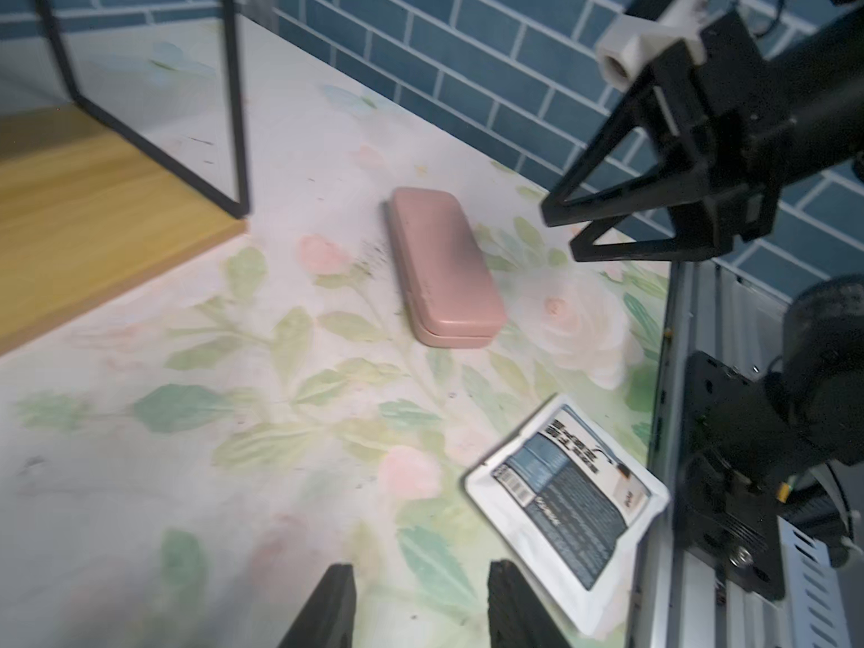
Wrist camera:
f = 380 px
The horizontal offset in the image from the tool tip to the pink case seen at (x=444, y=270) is 1.8cm to the right.
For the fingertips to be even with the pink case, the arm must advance 23.0cm.
